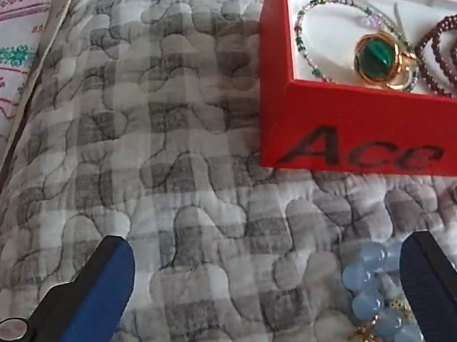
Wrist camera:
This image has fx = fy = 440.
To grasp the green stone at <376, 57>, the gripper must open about 16 millimetres.
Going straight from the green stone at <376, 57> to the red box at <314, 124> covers 38 millimetres.
